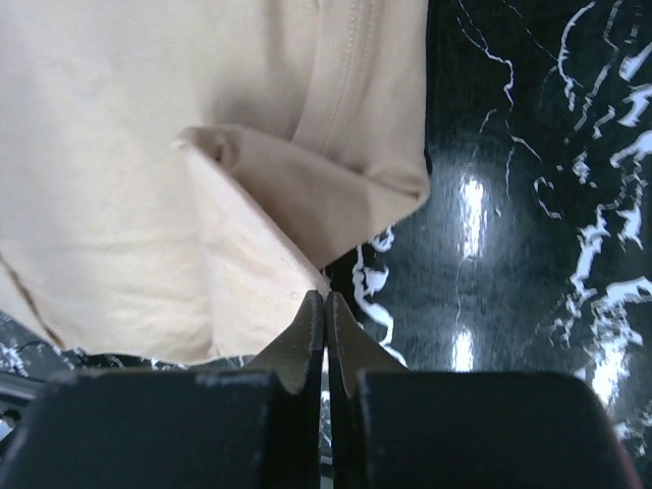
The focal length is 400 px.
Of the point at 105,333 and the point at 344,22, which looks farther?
the point at 105,333

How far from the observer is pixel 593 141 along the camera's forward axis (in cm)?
17.8

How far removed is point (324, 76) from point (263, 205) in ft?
0.257

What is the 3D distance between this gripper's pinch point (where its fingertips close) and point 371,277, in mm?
109

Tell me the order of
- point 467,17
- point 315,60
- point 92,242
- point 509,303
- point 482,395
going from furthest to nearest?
1. point 92,242
2. point 509,303
3. point 315,60
4. point 467,17
5. point 482,395

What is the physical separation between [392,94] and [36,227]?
1.044ft

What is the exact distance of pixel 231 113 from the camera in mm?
226

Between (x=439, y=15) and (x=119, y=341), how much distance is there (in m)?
0.380

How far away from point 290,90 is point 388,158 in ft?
0.206

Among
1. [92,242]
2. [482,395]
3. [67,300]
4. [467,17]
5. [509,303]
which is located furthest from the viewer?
[67,300]

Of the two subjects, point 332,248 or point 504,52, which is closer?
point 504,52

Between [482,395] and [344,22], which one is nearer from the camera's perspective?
[482,395]

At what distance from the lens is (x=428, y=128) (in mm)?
198

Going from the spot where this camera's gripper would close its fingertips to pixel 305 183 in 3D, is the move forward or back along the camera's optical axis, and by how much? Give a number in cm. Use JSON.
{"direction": "forward", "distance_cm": 7.4}

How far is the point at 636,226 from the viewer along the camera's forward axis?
0.624 feet

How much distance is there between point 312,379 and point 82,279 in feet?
1.154

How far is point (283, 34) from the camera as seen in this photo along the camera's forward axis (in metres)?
0.196

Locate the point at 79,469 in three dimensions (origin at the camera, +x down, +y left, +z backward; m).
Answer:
(0.017, 0.019, -0.030)

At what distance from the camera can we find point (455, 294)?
241 millimetres

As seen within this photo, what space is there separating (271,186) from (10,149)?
22.3 cm

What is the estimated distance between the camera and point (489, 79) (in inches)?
7.05

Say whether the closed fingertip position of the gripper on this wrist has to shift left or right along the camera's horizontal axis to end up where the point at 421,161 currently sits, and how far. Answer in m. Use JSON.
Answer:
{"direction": "right", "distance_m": 0.048}

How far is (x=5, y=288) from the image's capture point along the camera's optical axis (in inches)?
15.67

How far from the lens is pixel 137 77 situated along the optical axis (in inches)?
9.20

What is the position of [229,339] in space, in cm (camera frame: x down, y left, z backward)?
(6.9, 7.6, -30.3)

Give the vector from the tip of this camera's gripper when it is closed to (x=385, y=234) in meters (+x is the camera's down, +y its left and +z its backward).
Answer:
(-0.028, -0.034, -0.087)

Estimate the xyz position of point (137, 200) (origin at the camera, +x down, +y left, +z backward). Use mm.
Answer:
(-35, 137, -281)
